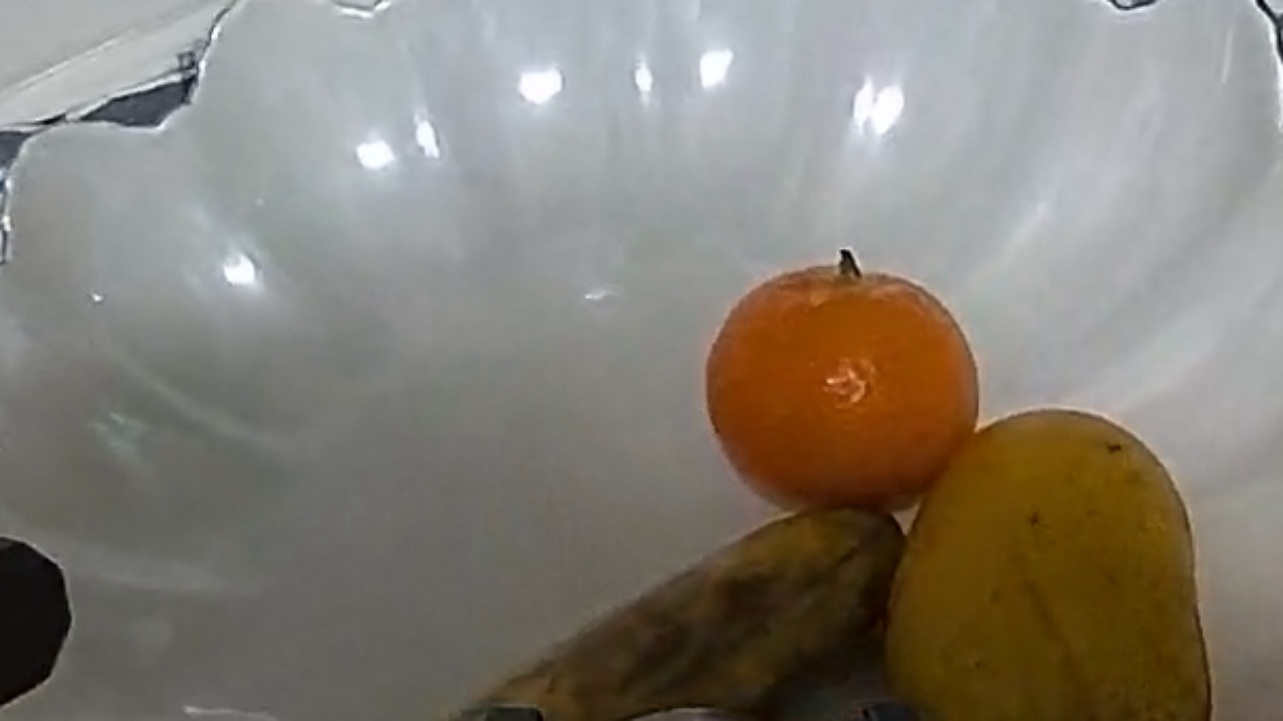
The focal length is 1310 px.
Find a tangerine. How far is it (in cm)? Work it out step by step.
Pixel: (844, 379)
Opposite edges: (704, 383), (977, 383)
Apparent size = 977 - 704 = 273 px
Physical size ~ 4.7 cm
Distance = focal length * physical size / apparent size = 1310 * 4.7 / 273 = 22.6 cm
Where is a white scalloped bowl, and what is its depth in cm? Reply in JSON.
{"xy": [470, 216], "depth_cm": 30.3}
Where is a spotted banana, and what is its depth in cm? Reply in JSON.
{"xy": [660, 650], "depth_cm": 19.2}
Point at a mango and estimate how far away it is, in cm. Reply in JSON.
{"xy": [1051, 618], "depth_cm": 17.0}
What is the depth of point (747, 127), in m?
0.297
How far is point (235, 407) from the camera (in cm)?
27.7
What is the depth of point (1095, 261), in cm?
25.3
